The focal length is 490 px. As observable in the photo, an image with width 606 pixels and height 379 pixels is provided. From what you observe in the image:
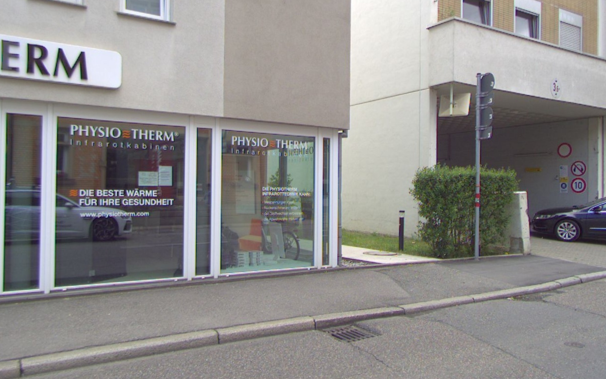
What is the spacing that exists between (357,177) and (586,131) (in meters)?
9.23

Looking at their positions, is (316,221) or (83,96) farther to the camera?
(316,221)

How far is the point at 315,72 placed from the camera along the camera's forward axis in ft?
28.5

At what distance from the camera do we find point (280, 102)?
27.4 ft

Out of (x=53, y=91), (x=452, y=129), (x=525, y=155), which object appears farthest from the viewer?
(x=452, y=129)

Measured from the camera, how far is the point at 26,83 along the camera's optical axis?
6259 mm

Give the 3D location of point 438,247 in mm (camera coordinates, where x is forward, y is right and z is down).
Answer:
(10276, 2820, 1159)

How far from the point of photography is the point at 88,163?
19.6 metres

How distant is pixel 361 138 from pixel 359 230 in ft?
9.58

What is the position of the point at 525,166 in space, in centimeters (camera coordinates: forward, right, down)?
(2049, 921, -90)

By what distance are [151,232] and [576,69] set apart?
14.4 m

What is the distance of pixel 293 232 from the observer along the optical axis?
9.65 meters

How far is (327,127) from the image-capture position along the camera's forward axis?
9.14 metres

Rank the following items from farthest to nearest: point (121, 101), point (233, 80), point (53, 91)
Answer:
point (233, 80)
point (121, 101)
point (53, 91)

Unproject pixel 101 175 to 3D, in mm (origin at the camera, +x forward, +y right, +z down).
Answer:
(19917, -8415, -544)

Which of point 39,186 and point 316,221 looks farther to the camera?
point 316,221

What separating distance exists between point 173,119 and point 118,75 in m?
1.04

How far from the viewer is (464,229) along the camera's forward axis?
37.9ft

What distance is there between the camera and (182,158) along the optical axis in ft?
24.9

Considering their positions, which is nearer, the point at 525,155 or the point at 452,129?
the point at 525,155

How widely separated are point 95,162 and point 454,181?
1519cm

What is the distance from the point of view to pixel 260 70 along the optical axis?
815 cm

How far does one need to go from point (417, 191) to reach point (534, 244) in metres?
4.14
